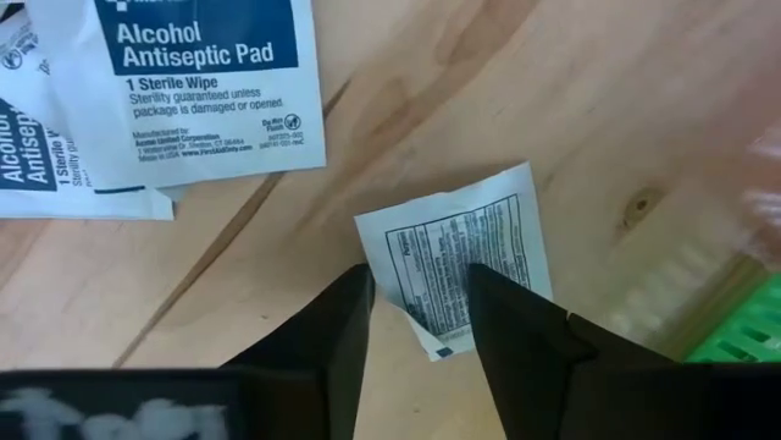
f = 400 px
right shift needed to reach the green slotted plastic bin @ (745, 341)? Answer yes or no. Yes
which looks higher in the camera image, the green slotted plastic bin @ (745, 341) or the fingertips The fingertips
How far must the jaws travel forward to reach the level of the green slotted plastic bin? About 0.011 metres
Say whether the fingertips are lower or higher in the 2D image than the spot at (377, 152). Lower
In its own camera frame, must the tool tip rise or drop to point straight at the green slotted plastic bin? Down
